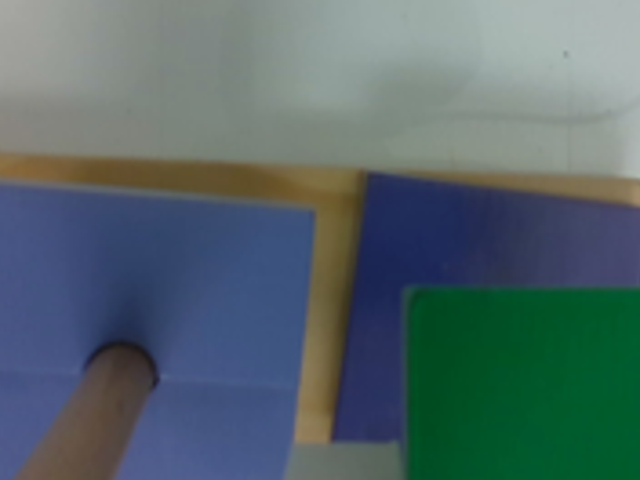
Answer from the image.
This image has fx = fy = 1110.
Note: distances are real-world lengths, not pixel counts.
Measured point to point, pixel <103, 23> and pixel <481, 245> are 12.6cm apart.
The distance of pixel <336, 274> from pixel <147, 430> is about 7.9cm.
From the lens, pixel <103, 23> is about 32.3cm away.
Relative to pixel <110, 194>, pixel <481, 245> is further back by 5.7cm.
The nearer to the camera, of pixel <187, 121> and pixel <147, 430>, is pixel <147, 430>.
